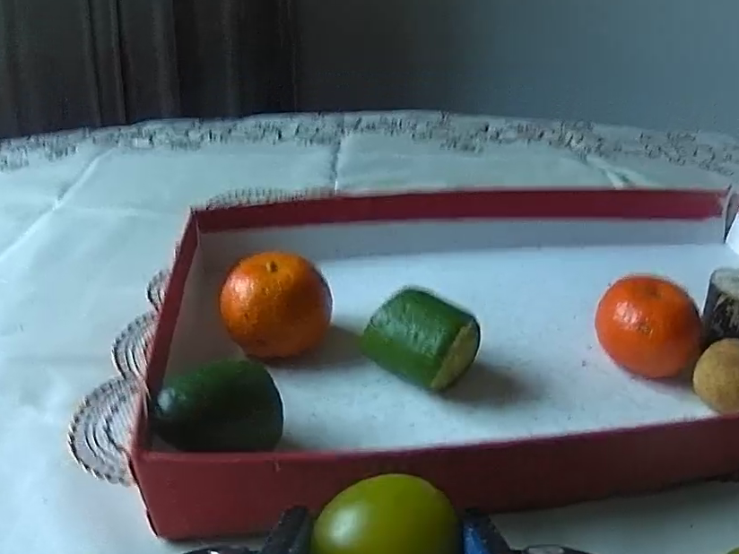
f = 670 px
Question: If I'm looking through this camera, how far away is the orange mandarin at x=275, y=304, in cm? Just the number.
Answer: 24.4

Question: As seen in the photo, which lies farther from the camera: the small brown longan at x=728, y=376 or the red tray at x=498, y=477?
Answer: small brown longan

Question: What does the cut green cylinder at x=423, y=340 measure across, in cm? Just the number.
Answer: 3.9

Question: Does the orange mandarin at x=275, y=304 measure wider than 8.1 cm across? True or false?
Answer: false

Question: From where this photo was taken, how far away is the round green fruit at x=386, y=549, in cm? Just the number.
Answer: 12.5

